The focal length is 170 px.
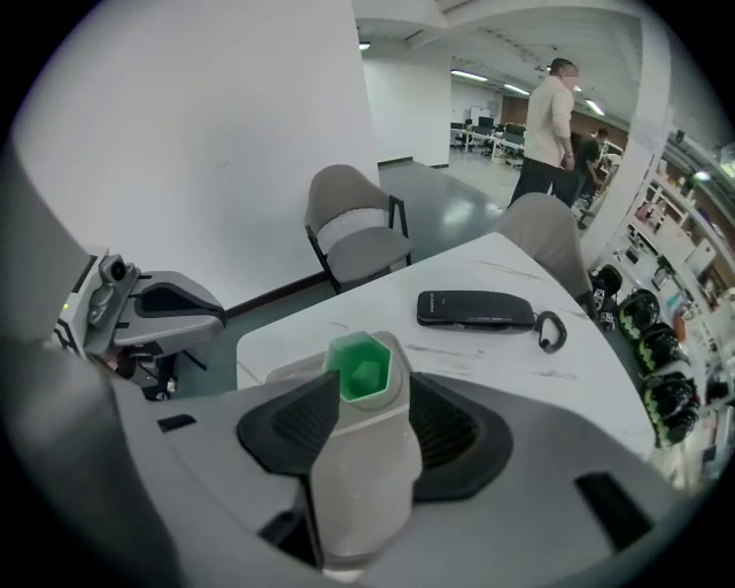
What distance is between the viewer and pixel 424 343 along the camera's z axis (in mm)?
268

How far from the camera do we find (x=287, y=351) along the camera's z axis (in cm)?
28.9

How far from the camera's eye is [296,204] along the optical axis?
36.37 inches

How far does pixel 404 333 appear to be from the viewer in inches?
11.14

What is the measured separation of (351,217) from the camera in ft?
3.56

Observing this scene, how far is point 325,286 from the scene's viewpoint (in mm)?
1478

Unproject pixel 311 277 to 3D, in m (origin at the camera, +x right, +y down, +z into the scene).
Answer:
(-0.516, -0.101, 1.424)

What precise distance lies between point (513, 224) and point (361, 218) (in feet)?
2.88

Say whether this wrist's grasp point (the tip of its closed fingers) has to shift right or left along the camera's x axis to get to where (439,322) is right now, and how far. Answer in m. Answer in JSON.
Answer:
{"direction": "right", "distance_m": 0.104}

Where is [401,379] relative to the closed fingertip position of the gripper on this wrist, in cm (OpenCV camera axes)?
(4.9, 7.8, 12.6)

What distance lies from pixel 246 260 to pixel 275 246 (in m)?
0.24

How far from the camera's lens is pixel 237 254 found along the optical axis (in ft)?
3.25

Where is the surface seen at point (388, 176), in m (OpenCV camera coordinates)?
(0.301, -2.110, 2.900)

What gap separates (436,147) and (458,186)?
1.48 metres

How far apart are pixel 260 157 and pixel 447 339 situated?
109.1cm

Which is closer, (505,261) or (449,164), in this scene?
(505,261)

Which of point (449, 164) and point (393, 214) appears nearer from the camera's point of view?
point (393, 214)

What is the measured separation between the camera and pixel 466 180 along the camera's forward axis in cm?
265.8

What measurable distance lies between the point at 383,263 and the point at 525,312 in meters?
0.65

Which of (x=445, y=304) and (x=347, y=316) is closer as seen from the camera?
(x=445, y=304)

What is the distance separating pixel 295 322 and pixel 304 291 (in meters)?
1.23

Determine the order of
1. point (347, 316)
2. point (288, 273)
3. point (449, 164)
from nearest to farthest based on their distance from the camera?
point (347, 316)
point (288, 273)
point (449, 164)

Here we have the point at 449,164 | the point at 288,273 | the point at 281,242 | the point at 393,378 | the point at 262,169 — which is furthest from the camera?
the point at 449,164

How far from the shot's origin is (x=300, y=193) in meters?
0.88

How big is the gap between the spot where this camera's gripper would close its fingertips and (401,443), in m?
0.18

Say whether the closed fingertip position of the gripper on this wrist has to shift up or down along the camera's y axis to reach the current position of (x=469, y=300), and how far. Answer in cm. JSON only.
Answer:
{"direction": "up", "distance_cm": 3.6}

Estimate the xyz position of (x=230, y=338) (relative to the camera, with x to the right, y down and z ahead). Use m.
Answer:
(-1.299, 0.449, 1.292)
